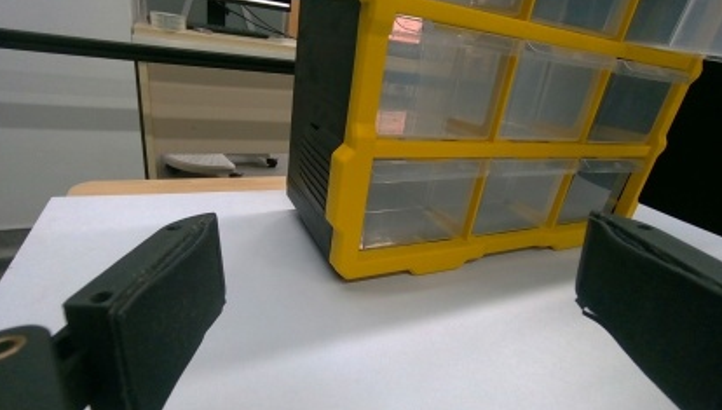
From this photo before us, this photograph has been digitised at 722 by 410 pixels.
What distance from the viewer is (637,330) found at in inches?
3.04

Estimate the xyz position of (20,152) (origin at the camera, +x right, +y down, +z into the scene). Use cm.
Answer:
(-107.6, -16.5, 117.6)

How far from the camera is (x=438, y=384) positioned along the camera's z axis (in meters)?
0.232

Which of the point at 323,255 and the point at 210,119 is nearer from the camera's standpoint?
the point at 323,255

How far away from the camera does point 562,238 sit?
41.8cm

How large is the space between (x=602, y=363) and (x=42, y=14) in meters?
1.393

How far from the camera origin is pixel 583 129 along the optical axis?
0.373 meters

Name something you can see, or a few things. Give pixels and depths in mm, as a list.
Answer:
- cabinet (501, 136): 332 mm

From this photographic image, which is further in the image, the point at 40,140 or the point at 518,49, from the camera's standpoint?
the point at 40,140

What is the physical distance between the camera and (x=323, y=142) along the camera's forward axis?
1.009 feet

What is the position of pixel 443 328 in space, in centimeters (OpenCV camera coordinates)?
(6.1, 9.2, 28.0)

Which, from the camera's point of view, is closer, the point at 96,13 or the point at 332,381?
the point at 332,381

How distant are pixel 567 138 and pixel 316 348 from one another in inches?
12.09

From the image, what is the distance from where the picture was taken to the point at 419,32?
0.822ft

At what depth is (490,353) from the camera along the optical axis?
0.863ft

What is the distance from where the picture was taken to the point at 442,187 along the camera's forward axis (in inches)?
13.01

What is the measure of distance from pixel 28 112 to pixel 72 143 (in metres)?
0.137

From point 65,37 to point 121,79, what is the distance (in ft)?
1.564
